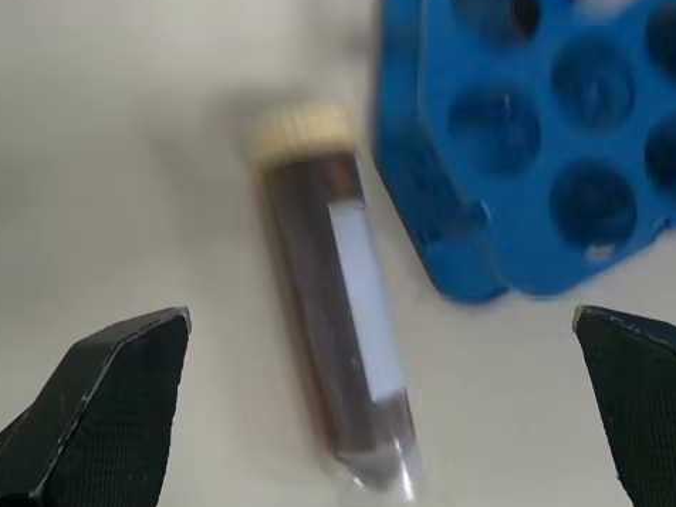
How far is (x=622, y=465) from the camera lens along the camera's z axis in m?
0.09

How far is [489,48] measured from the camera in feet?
0.53

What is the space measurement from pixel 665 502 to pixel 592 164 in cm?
11.5

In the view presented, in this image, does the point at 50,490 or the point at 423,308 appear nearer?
the point at 50,490

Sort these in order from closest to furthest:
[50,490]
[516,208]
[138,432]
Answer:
[50,490], [138,432], [516,208]

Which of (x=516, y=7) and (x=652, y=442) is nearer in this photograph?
(x=652, y=442)

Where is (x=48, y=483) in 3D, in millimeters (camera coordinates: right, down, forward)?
(-30, 24, 56)

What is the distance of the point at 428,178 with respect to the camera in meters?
0.17

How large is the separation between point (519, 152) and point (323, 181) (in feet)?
0.19

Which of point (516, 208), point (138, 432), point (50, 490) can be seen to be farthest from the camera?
point (516, 208)

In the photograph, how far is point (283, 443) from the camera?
0.578ft

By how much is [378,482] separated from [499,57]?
132 mm

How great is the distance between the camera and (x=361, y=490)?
0.18 meters

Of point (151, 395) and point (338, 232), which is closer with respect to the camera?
point (151, 395)

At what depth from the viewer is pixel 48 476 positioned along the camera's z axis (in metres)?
0.06

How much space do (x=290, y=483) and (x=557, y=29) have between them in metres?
0.16

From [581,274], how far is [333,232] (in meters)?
0.07

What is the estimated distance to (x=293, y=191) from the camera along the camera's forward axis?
0.534ft

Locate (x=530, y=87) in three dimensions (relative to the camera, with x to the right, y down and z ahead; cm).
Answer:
(5.6, -4.8, 16.4)

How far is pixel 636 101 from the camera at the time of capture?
0.562ft

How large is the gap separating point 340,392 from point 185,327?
0.07m

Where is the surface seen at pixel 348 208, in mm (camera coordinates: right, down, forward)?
(3, -13, 164)

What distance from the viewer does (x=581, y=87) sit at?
0.17 metres
